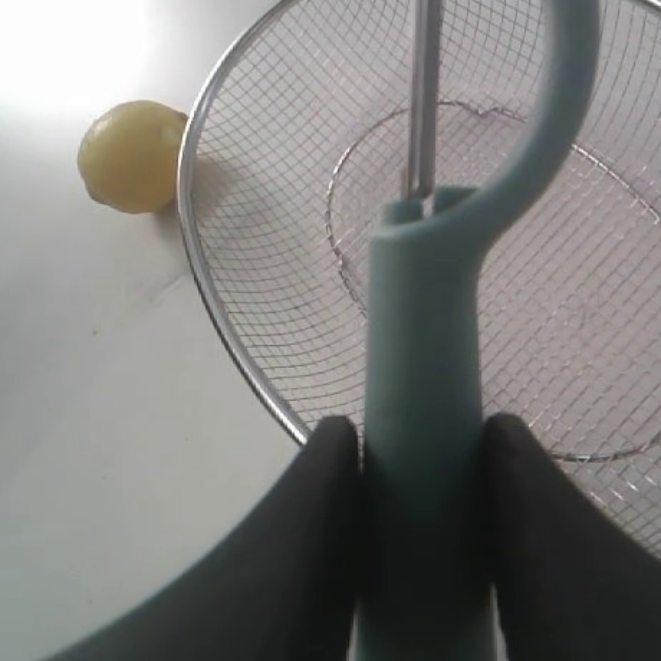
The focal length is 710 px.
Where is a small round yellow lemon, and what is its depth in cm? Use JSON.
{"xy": [131, 155], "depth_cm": 38.7}
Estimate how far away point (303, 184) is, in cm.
38.5
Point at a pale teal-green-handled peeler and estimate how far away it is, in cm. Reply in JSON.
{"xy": [427, 301], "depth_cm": 10.8}
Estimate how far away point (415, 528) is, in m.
0.097
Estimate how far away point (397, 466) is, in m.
0.099
